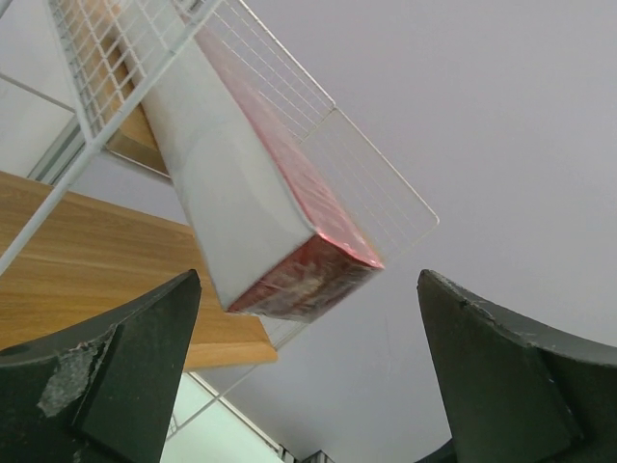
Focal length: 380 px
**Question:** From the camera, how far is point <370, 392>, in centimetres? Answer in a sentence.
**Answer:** Point <370, 392> is at a depth of 70.5 centimetres.

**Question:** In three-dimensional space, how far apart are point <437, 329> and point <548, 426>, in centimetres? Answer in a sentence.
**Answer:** The actual distance between point <437, 329> and point <548, 426> is close to 6.0 centimetres.

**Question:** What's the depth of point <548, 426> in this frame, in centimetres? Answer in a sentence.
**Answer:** In camera coordinates, point <548, 426> has a depth of 6.9 centimetres.

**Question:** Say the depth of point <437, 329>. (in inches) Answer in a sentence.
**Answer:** Point <437, 329> sits 5.1 inches from the camera.

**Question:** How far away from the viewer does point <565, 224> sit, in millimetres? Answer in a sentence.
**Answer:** Point <565, 224> is at a depth of 577 millimetres.

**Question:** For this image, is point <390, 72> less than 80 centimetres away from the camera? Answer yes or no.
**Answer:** Yes

